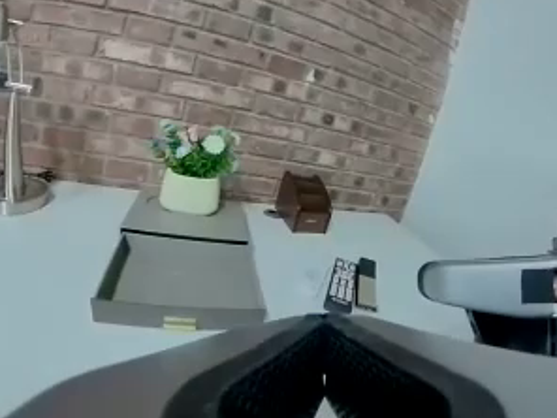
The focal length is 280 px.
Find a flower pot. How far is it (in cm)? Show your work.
Pixel: (192, 196)
Endpoints: (160, 188), (218, 198)
Size in pixels = √((218 - 160)² + (198 - 188)²) = 59 px
Actual size ≈ 12.0 cm
Distance = focal length × actual size / size in pixels = 280 × 12.0 / 59 = 56.9 cm
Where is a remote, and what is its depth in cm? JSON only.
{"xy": [343, 287], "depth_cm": 51.7}
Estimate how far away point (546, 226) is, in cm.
63.7
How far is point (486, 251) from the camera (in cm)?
78.5
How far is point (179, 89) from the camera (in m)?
0.65
